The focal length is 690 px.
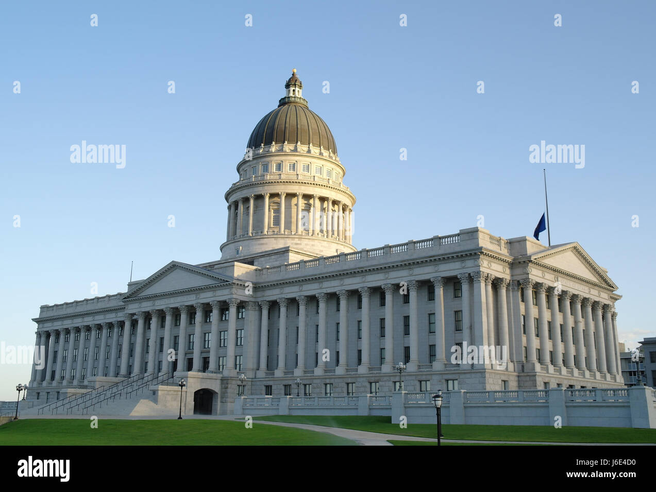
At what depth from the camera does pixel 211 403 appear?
239 feet

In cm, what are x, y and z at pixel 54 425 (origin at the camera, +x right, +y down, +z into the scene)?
(-1910, 1258, 4803)

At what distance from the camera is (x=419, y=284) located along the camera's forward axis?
65.3m

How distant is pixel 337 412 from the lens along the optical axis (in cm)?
5350

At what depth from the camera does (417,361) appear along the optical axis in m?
62.7

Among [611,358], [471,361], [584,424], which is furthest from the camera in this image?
[611,358]

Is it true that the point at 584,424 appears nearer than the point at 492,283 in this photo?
Yes

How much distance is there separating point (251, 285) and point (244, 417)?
75.5 feet

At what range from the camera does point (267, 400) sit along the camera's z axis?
59302 mm

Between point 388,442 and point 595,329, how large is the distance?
166ft

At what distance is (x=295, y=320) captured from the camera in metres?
75.4

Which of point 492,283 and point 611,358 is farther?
point 611,358

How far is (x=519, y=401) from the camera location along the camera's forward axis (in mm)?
42740

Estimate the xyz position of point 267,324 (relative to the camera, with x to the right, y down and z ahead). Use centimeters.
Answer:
(-674, 869, 7624)

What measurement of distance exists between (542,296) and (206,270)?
36583mm

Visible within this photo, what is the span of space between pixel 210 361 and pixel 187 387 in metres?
9.93

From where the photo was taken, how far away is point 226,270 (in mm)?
78416

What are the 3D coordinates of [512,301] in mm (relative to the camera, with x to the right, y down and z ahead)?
(17259, 5212, 64345)

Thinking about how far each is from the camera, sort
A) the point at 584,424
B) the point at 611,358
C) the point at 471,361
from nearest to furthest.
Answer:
the point at 584,424 < the point at 471,361 < the point at 611,358

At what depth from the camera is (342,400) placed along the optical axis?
54.2 metres

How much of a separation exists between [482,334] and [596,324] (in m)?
22.5

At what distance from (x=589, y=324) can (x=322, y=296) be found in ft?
93.1

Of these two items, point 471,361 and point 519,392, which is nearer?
point 519,392
